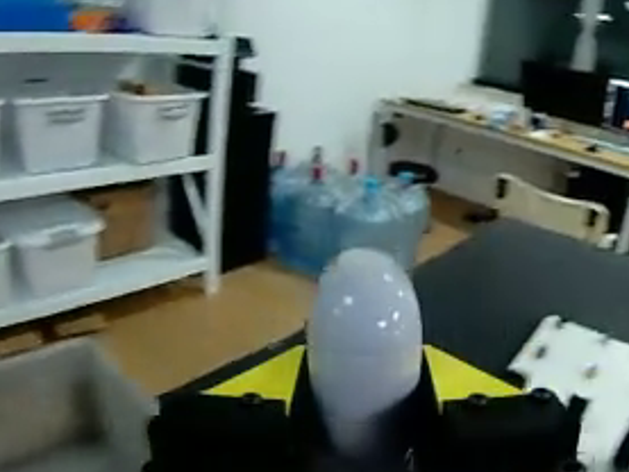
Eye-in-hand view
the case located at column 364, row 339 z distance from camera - 9.3 cm
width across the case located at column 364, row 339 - 2.4 cm
